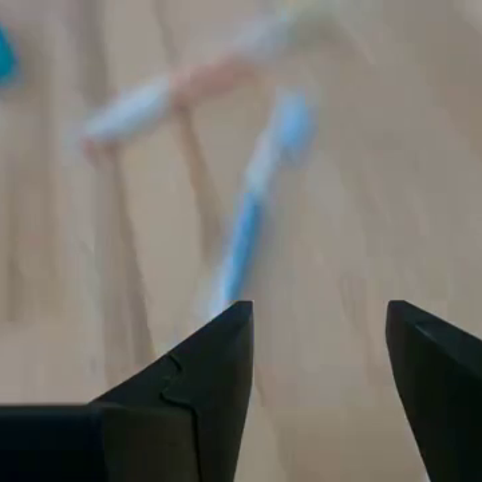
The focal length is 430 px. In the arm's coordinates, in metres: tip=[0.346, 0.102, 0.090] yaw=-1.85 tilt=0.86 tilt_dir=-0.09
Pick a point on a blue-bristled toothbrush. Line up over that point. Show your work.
Blue-bristled toothbrush: pixel (285, 138)
Where the gripper would land: (346, 380)
Gap right in the picture ≈ -0.026 m
Gap up in the picture ≈ 0.134 m
Picture right, in the arm's axes = (cos(yaw), sin(yaw)) = (cos(-1.85), sin(-1.85)) = (-0.276, -0.961)
Picture up, in the arm's axes = (-sin(yaw), cos(yaw)) = (0.961, -0.276)
Move = gap right × picture right + gap up × picture up = -0.026 × (-0.276, -0.961) + 0.134 × (0.961, -0.276) = (0.136, -0.012) m
New position = tip + move = (0.346, 0.102) + (0.136, -0.012) = (0.482, 0.090) m
Distance to move = √(0.136² + (-0.012)²) = 0.137 m
Lined up to begin with (within 0.02 m)? 0.137 ≥ 0.02, so no
